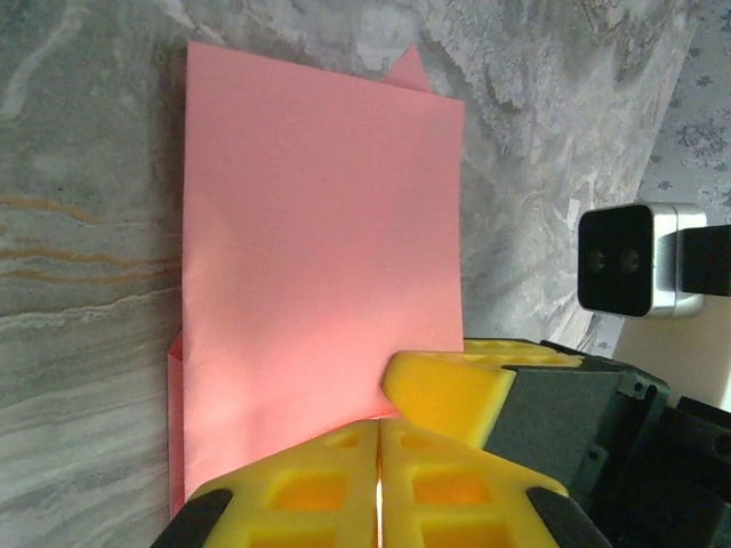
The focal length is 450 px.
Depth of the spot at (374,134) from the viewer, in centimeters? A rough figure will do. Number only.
12
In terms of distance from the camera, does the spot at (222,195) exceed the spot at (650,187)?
No.
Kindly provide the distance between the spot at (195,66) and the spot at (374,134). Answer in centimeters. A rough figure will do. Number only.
5
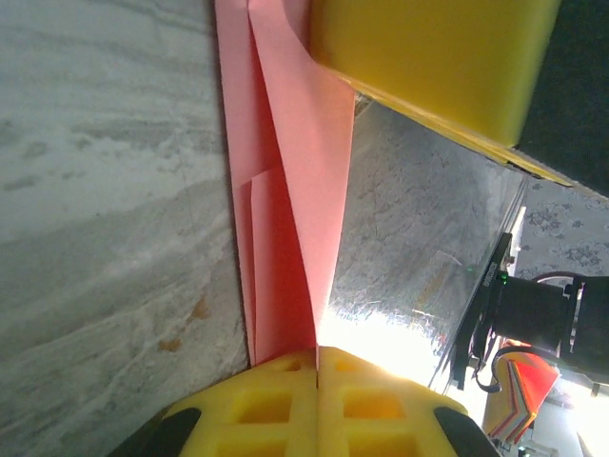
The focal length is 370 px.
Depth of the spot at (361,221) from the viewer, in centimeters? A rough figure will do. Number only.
12
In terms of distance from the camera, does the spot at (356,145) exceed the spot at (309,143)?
Yes.
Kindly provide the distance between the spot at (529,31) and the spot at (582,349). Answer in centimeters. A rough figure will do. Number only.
35
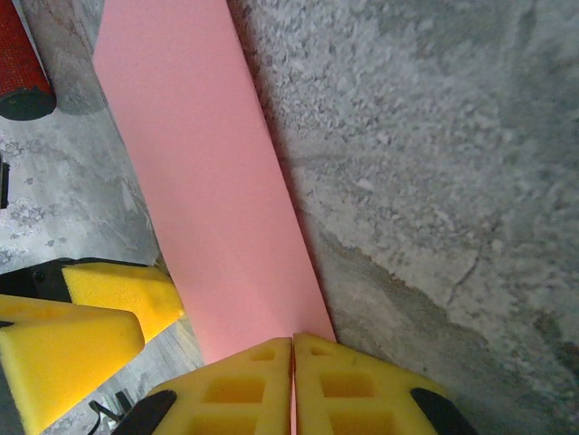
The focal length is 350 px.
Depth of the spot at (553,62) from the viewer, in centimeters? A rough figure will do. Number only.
4
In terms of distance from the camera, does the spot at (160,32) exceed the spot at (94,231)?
No.
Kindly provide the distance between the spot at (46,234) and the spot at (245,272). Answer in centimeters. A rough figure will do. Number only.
68
